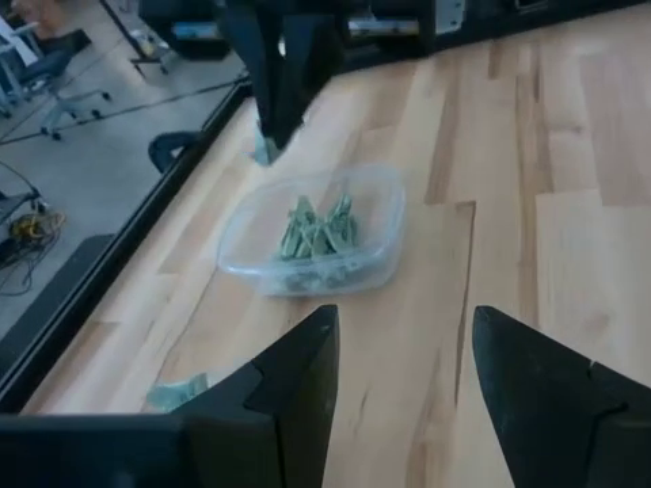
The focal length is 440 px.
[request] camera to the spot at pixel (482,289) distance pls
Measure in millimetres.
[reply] 278 millimetres.
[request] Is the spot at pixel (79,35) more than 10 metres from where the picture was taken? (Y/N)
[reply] N.
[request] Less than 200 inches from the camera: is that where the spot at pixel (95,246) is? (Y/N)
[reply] Y.
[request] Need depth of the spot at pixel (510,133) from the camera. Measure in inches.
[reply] 14.6 inches.
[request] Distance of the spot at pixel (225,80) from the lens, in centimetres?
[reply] 328.7 centimetres.
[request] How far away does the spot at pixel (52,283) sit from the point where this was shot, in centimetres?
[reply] 223.5 centimetres.
